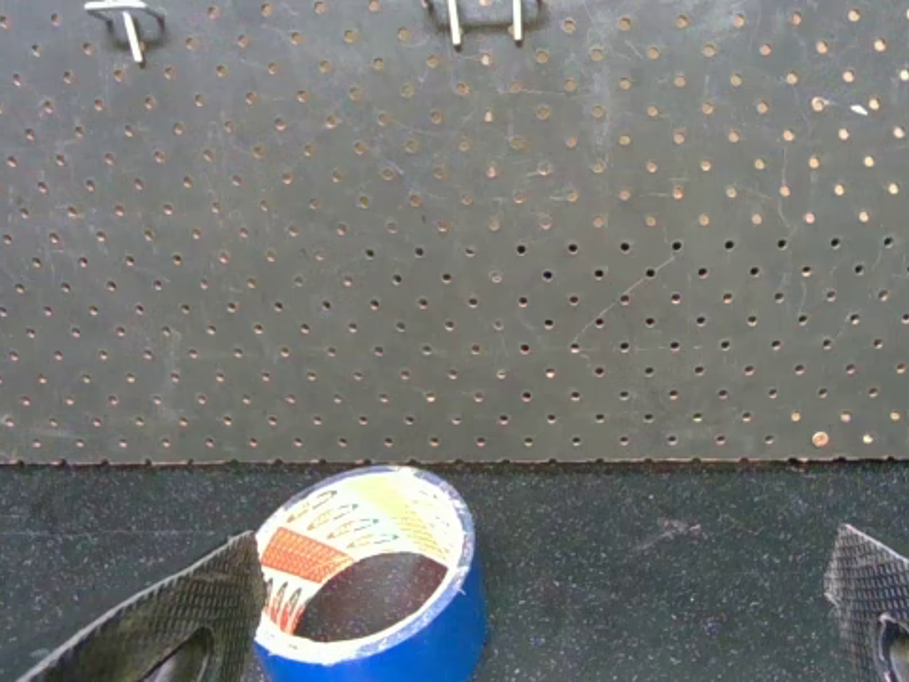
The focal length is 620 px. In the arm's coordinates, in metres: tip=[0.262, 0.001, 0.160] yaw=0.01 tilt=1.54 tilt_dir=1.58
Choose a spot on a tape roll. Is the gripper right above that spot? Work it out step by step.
Tape roll: pixel (374, 609)
Spot straight below the gripper: below the picture
Gap right in the picture ≈ -0.080 m
Gap up in the picture ≈ 0.098 m
Picture right, in the arm's axes = (cos(yaw), sin(yaw)) = (cos(0.01), sin(0.01)) = (1.000, 0.010)
Picture up, in the arm's axes = (-sin(yaw), cos(yaw)) = (-0.010, 1.000)
Move = gap right × picture right + gap up × picture up = -0.080 × (1.000, 0.010) + 0.098 × (-0.010, 1.000) = (-0.081, 0.097) m
Goal = tip + move = (0.262, 0.001) + (-0.081, 0.097) = (0.181, 0.098) m
Length of the move = √((-0.081)² + 0.097²) = 0.126 m
Lined up (within 0.02 m)? 0.126 ≥ 0.02, so no
